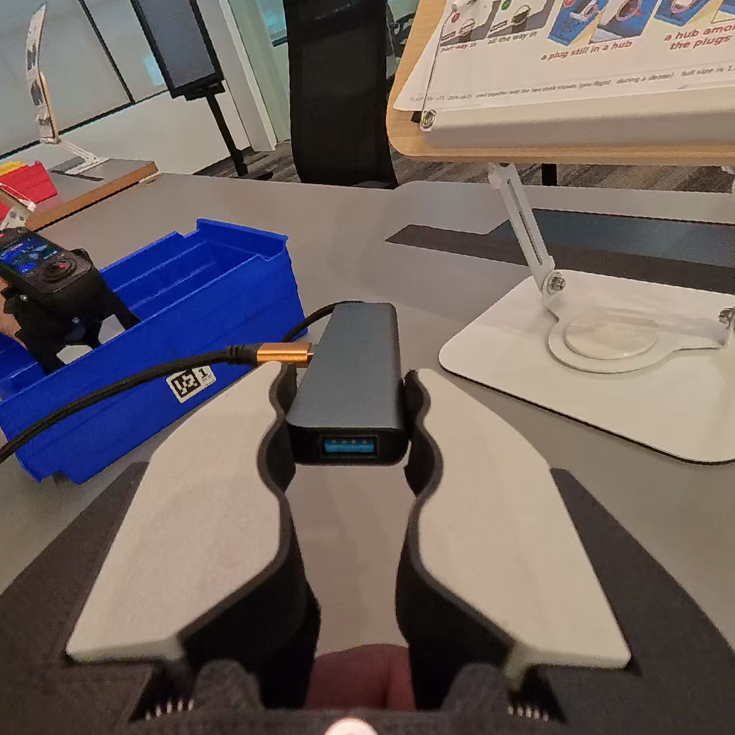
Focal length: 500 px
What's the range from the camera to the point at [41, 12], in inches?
~73.8 in
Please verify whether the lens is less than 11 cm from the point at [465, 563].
yes
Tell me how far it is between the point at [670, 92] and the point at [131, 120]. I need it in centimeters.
~528.5 cm
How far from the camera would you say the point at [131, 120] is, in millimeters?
~4558 mm
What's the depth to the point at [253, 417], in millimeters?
~103 mm
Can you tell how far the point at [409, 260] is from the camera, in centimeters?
~60.8 cm
